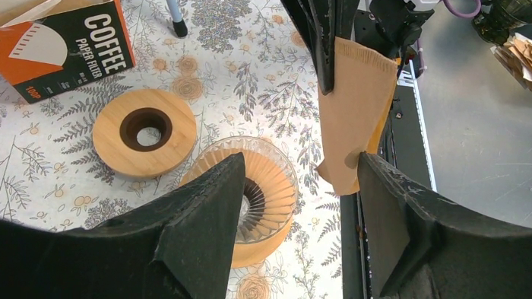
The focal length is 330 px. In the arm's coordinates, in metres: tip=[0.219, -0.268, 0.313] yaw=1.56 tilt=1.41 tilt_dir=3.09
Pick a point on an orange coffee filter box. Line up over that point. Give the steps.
Orange coffee filter box: at (55, 36)
Spot straight below the gripper: (251, 238)
Offset right in the image ≈ -0.233 m
Offset up in the image ≈ 0.195 m
Image right, in the arm's axes = (cos(yaw), sin(yaw)) = (cos(1.56), sin(1.56)) = (0.011, 1.000)
Image up, in the arm's axes = (-sin(yaw), cos(yaw)) = (-1.000, 0.011)
Move = offset right × image right + offset up × image up = -0.233 × (0.011, 1.000) + 0.195 × (-1.000, 0.011) = (-0.198, -0.231) m
Goal = tip + move = (0.219, -0.268) + (-0.198, -0.231) = (0.021, -0.499) m
Distance to move = √((-0.198)² + (-0.231)²) = 0.304 m
Lined up before moving (within 0.02 m)? 0.304 ≥ 0.02, so no
